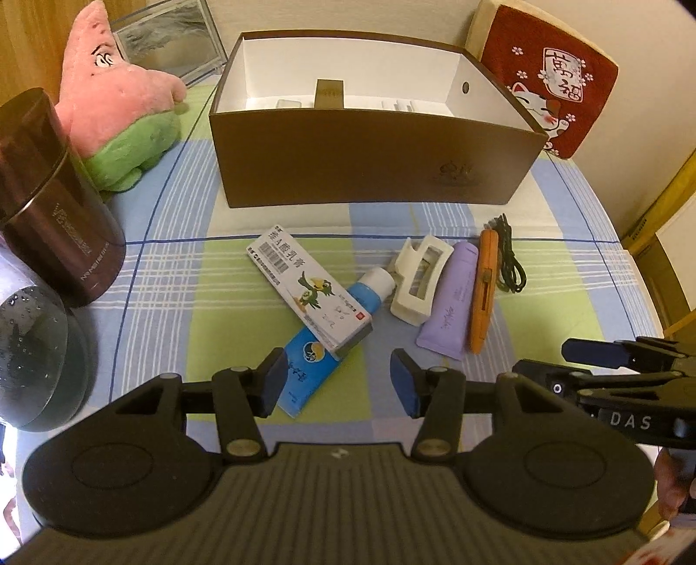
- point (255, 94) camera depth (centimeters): 43.4
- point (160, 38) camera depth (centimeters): 35.4
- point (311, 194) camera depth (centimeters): 32.4
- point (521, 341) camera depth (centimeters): 27.7
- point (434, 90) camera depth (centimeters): 45.7
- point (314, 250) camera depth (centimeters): 30.7
